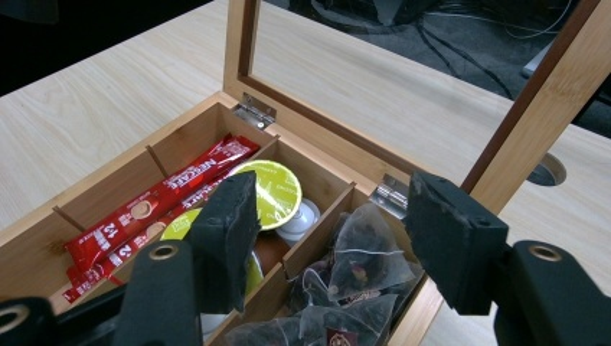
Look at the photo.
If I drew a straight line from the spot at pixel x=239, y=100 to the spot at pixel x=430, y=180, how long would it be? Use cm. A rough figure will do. 21
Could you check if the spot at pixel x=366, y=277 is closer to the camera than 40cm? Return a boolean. true
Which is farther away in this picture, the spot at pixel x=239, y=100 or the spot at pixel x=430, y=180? spot at pixel x=239, y=100
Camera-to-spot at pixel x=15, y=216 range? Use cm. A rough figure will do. 29
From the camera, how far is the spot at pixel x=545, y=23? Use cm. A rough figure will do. 159
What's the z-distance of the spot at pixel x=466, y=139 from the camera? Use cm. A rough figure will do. 18
